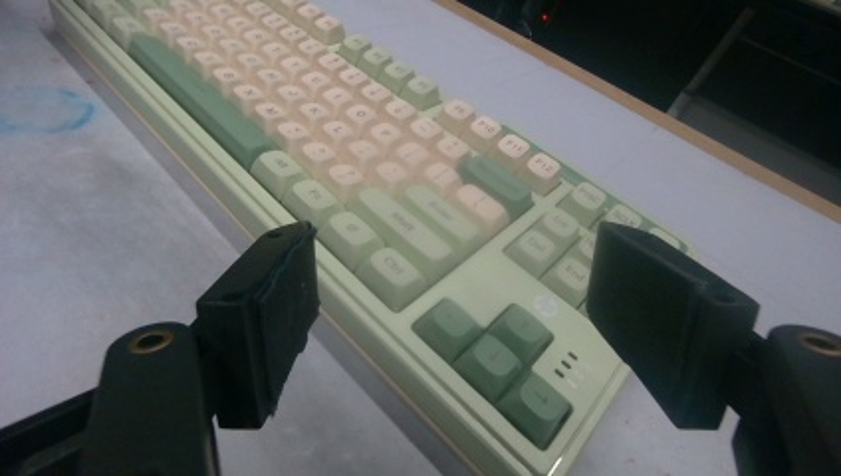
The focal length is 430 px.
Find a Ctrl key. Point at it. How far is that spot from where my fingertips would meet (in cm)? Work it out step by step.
Where the fingertips would meet: at (450, 252), depth ≈ 11.0 cm
Ctrl key: at (389, 274), depth ≈ 15.6 cm
Ahead = object depth - fingertip depth = 15.6 - 11.0 = 4.6 cm
Right of the fingertips ≈ -1.8 cm
Down from the fingertips ≈ 1.0 cm
Distance = √(ahead² + right² + down²) = √(4.6² + (-1.8)² + 1.0²) = 5.0 cm
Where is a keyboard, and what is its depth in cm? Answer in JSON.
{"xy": [320, 133], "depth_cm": 20.7}
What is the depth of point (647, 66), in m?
1.472
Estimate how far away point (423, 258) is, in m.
0.165
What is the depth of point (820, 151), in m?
1.235
